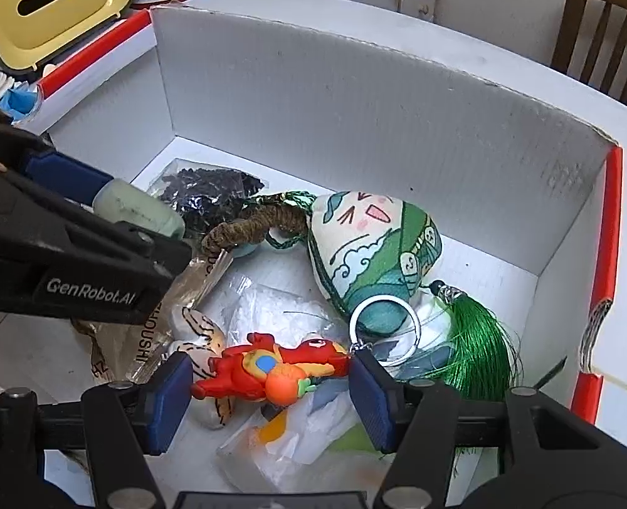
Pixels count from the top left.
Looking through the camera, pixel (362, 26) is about 17.4 in away.
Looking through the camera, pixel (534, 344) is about 8.0 in away.
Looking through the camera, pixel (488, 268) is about 10.4 in away.
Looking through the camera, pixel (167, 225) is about 7.7 in away.
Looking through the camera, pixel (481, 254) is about 10.7 in away.
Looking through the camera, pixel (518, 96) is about 7.6 in away.
